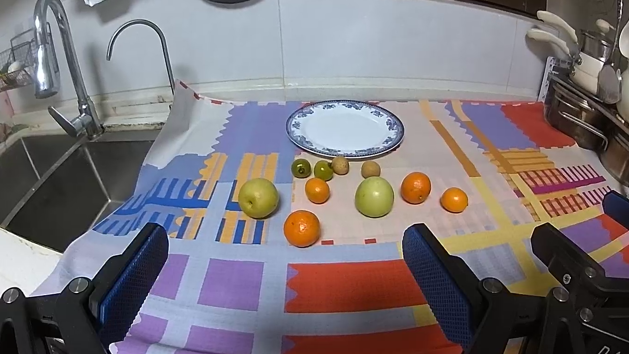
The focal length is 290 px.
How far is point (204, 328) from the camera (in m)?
0.22
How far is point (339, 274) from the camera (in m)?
0.27
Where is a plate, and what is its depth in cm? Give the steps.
Pixel: (336, 127)
Edges: (286, 125), (403, 132)
Apparent span = √((403 - 286)² + (132 - 125)²) = 117 px
Physical span ≈ 21.7 cm
Distance = focal length · physical span / apparent span = 290 · 21.7 / 117 = 53.8 cm
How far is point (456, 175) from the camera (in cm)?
38.7
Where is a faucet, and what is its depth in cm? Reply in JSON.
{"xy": [45, 66], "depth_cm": 34.1}
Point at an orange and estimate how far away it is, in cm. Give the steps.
Pixel: (302, 223)
Edges: (301, 210), (301, 247)
Apparent span = 247 - 210 = 37 px
Physical span ≈ 4.1 cm
Distance = focal length · physical span / apparent span = 290 · 4.1 / 37 = 32.1 cm
